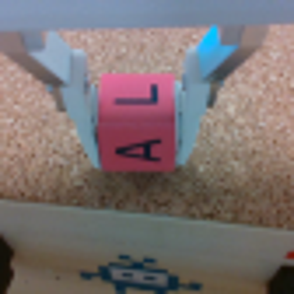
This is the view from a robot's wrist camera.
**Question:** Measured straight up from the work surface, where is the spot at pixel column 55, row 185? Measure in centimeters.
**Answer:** around 0.0 cm

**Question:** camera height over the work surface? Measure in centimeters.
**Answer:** around 16.6 cm

